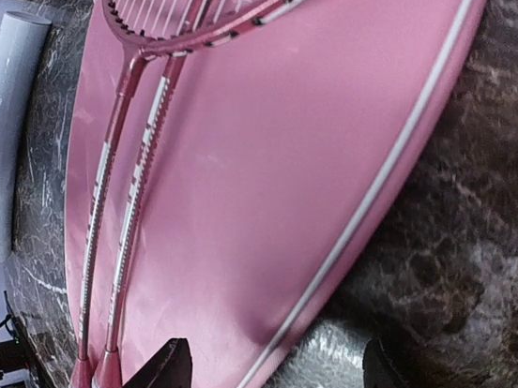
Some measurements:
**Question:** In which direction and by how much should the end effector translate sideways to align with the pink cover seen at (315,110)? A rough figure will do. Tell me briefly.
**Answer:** Roughly 0.01 m right for the pink cover seen at (315,110).

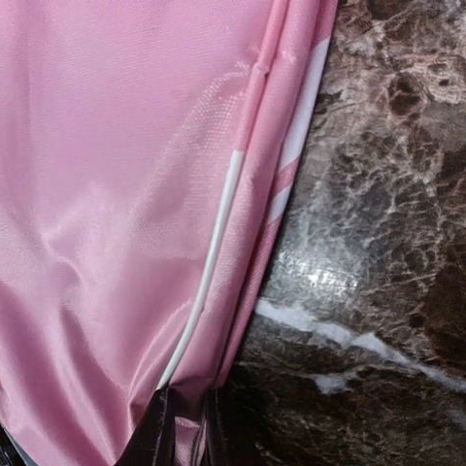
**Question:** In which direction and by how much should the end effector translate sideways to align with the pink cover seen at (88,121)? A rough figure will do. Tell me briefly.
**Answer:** Roughly 0.03 m left for the pink cover seen at (88,121).

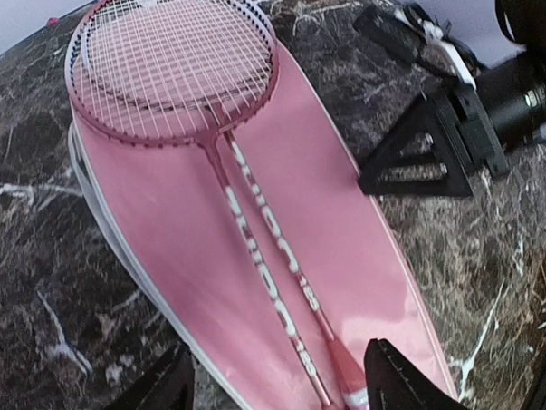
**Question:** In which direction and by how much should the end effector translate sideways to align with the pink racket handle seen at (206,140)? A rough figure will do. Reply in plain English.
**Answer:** Roughly 0.05 m left for the pink racket handle seen at (206,140).

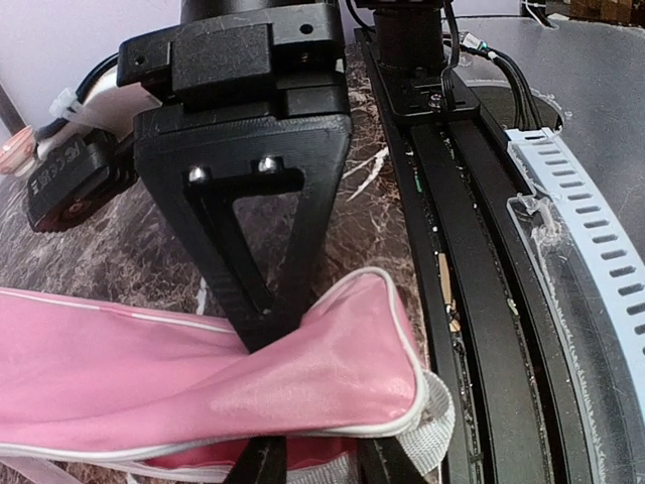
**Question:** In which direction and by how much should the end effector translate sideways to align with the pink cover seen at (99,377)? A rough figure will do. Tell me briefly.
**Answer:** Roughly 0.11 m left for the pink cover seen at (99,377).

